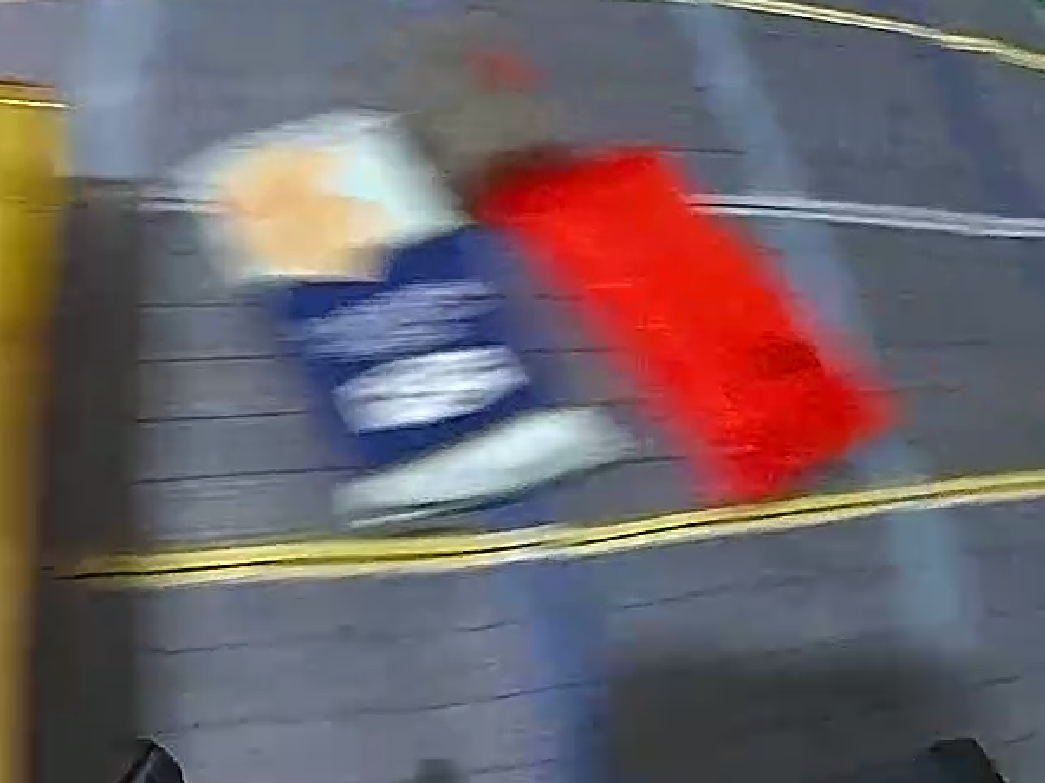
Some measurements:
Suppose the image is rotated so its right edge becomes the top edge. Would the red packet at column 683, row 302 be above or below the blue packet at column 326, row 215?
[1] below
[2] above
2
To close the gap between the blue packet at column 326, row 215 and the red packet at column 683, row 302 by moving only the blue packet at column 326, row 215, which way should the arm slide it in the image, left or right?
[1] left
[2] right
2
